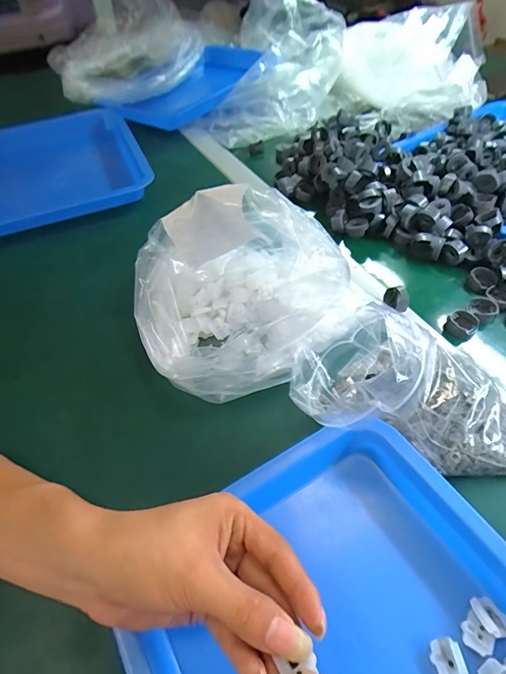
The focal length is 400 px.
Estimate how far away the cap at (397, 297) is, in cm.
39.9
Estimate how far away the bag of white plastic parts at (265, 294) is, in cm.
36.5
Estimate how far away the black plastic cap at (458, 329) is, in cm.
40.4
